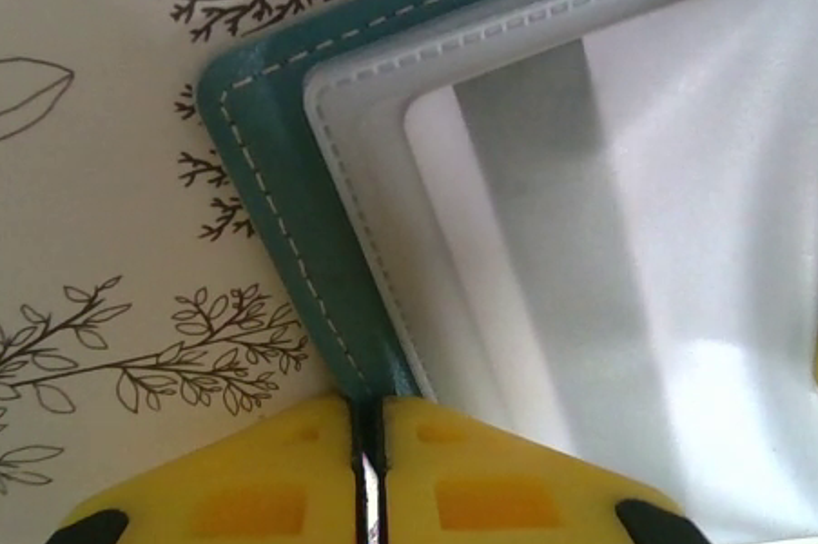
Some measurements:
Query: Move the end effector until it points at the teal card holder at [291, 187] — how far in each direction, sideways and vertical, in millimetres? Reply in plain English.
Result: Move 9 millimetres to the left and 36 millimetres up to align with the teal card holder at [291, 187].
